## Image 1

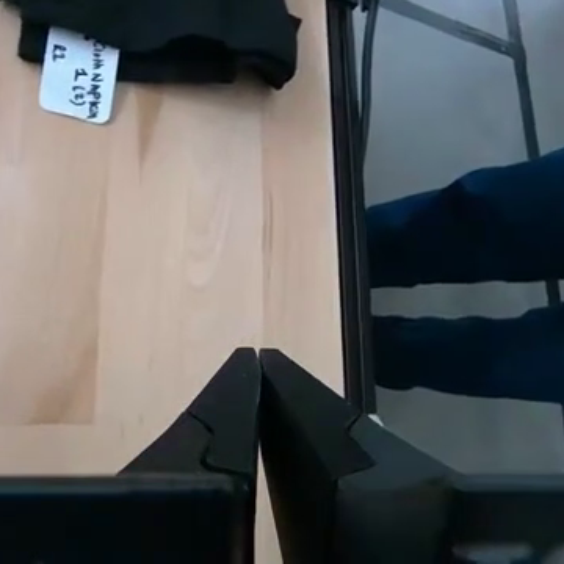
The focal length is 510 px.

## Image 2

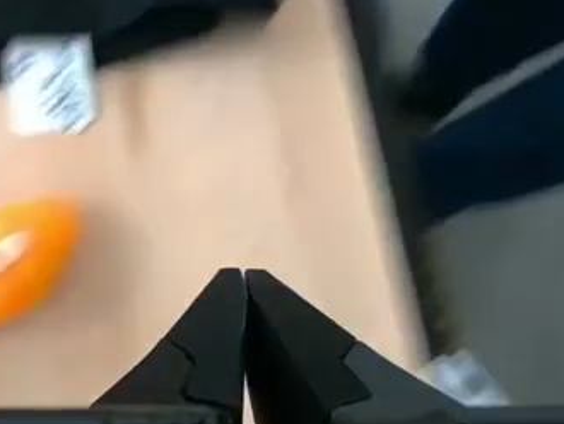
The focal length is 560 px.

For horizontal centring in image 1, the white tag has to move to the right.
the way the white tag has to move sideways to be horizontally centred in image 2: right.
